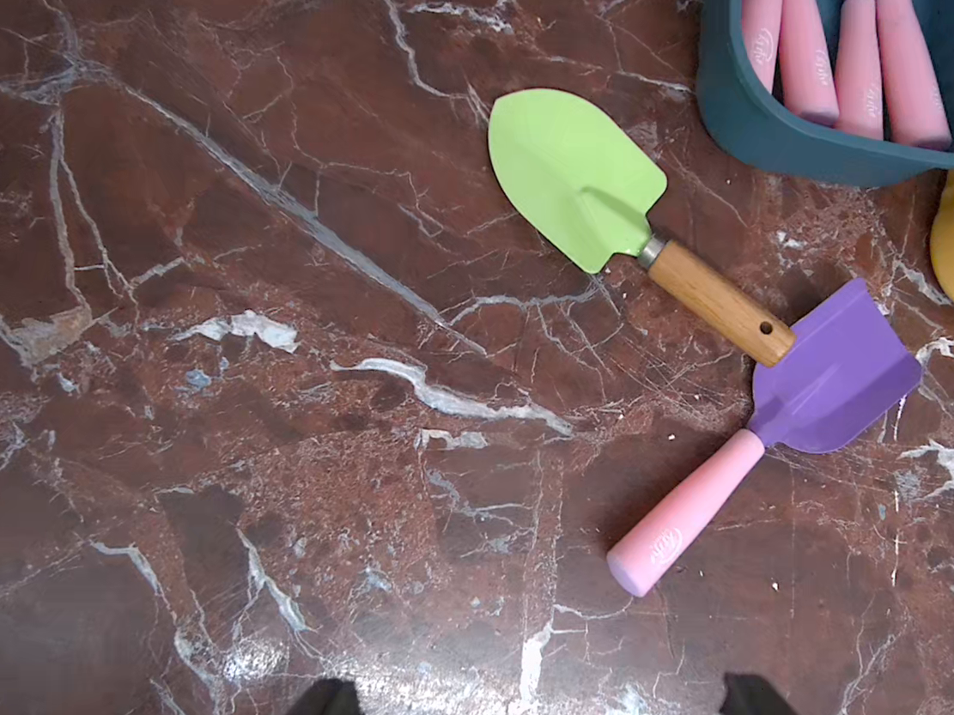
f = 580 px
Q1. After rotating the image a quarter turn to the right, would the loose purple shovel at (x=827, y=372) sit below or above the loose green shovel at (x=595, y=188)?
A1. below

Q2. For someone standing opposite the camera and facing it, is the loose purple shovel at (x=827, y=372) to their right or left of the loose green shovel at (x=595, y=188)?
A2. left

